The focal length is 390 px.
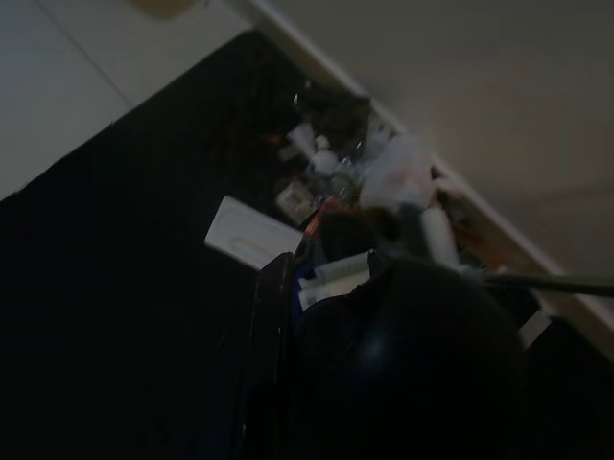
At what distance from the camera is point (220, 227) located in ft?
2.239

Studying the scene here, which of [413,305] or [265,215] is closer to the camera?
[413,305]

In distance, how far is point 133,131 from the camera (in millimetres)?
732

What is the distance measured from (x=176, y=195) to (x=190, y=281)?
6.27 inches

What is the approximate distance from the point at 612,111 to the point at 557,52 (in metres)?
0.077

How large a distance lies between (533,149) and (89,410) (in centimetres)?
76.0

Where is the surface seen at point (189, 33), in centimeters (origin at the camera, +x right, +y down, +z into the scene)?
(-24.3, -41.3, 79.6)

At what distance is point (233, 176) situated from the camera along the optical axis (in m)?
0.705

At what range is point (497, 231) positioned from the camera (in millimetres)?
609

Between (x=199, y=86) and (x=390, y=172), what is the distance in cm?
42.1

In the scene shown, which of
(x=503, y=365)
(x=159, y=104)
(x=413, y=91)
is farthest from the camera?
(x=159, y=104)

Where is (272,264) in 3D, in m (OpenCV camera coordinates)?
(-0.011, 0.011, 0.128)

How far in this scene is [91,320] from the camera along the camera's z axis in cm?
65.5

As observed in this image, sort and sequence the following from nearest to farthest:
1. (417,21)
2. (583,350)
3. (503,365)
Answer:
(503,365)
(417,21)
(583,350)

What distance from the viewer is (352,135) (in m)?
0.676

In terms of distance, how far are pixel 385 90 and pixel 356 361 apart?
59.7 centimetres

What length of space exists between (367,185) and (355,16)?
247mm

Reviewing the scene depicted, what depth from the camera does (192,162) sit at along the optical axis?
2.348ft

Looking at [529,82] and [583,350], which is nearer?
[529,82]

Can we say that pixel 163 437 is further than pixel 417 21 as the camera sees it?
Yes

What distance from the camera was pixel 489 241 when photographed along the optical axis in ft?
2.098

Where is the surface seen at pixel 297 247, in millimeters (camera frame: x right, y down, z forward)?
(-14, 30, 663)

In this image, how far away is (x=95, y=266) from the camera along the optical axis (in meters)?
0.675
